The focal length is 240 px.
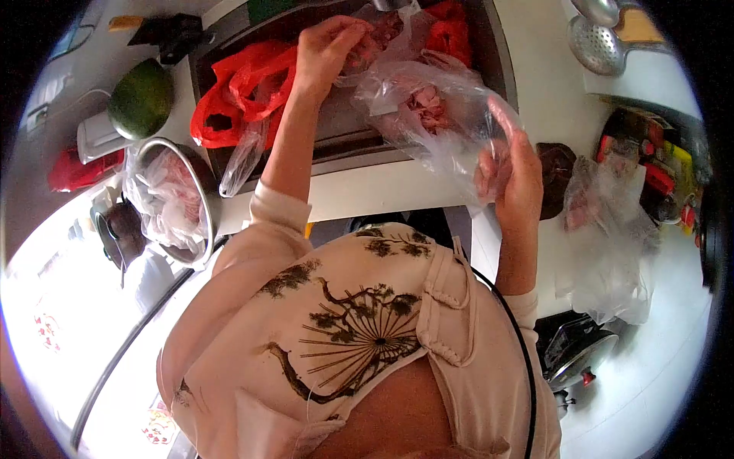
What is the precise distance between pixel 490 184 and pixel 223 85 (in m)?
0.48

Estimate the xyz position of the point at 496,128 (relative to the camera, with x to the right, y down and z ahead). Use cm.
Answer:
(15.0, -11.9, 21.2)

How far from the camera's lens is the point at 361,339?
0.565 feet

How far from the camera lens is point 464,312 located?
215 millimetres

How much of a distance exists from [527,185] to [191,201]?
24.89 inches

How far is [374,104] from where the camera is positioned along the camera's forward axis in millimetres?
313

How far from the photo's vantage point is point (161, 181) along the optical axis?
0.41 meters

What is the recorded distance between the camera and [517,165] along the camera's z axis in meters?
0.19

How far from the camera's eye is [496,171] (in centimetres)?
22.0

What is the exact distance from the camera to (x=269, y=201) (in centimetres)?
29.1

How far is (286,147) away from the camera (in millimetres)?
269

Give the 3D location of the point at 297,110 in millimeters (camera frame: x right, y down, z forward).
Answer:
(-76, -146, 242)

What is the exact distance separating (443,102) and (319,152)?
0.34 meters

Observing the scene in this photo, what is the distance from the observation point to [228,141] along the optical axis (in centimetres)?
35.8

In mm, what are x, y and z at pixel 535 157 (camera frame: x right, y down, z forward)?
(182, -80, 187)

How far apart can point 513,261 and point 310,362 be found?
24.9cm
